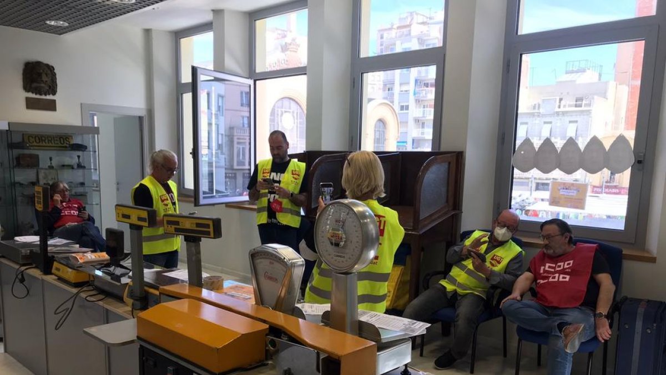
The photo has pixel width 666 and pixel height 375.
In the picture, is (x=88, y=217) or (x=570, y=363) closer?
(x=570, y=363)

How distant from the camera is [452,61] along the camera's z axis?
3.54 metres

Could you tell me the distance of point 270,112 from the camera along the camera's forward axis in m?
5.29

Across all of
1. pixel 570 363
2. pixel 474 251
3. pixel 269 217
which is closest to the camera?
pixel 570 363

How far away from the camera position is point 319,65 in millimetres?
4227

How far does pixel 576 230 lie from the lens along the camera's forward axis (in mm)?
3324

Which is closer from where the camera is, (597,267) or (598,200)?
(597,267)

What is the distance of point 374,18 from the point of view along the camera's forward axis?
4273mm

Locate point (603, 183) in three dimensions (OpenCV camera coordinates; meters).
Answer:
(1.99, -0.03, 3.23)

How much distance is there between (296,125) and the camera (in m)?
5.12

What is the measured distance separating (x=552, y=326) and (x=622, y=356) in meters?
0.45

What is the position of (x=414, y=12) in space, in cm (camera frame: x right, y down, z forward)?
(74, -159, 398)

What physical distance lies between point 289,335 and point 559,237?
2.22 m

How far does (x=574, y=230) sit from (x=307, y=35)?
9.70ft

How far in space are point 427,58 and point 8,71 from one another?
14.4 feet

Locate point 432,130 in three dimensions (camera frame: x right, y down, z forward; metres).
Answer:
(0.89, -0.51, 3.93)

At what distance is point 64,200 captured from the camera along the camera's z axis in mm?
4328

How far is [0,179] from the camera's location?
4.39 metres

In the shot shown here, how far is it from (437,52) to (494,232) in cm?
165

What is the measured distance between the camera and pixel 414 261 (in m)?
3.12

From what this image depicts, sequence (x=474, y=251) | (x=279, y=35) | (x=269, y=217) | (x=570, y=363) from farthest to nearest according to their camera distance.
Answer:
(x=279, y=35)
(x=269, y=217)
(x=474, y=251)
(x=570, y=363)

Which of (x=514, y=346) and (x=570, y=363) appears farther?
(x=514, y=346)

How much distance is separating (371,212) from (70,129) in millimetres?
4680
